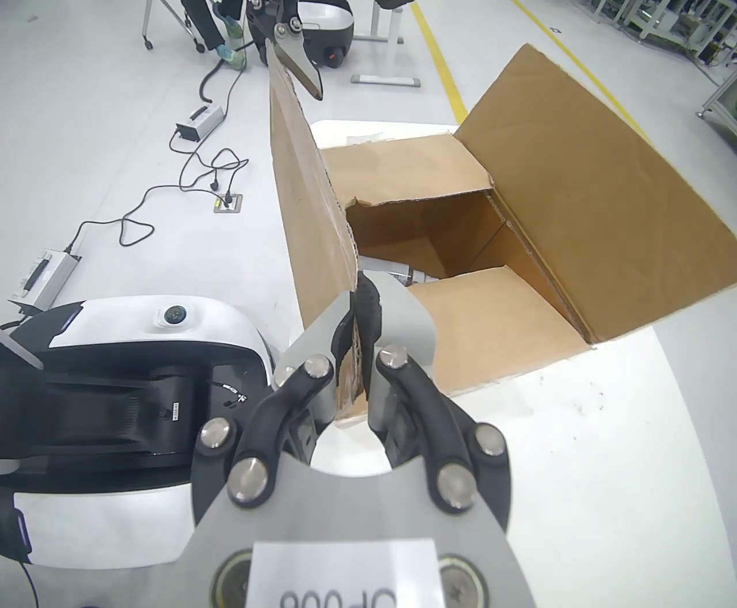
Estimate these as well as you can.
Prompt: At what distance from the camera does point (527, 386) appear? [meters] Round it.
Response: It's roughly 0.37 meters from the lens.

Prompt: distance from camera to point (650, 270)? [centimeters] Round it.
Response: Its depth is about 19 centimeters.

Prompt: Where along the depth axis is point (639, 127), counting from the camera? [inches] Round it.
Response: 72 inches from the camera.

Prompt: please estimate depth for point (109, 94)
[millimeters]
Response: 1612 millimeters, roughly.

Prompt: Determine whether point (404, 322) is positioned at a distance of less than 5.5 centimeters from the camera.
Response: No

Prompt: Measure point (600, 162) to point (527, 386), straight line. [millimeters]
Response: Approximately 287 millimeters.

